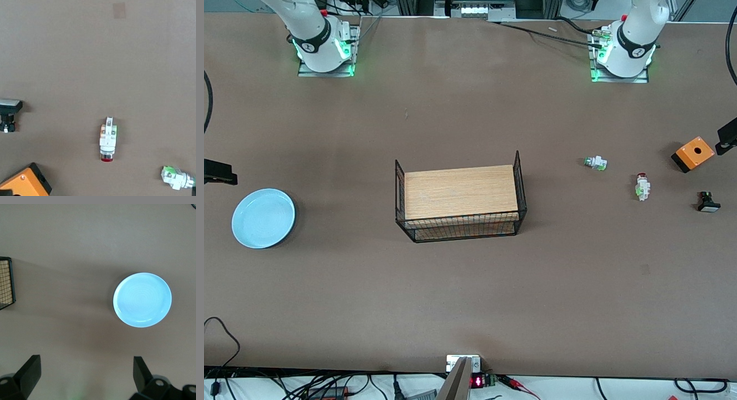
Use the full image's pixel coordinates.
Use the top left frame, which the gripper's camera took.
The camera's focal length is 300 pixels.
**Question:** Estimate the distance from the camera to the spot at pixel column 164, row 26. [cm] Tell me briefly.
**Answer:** Looks like 56.5 centimeters.

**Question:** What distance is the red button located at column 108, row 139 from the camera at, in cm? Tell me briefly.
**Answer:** 57.0 centimeters or so.

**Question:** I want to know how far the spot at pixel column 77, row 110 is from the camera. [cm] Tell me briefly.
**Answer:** 60.3 centimeters.

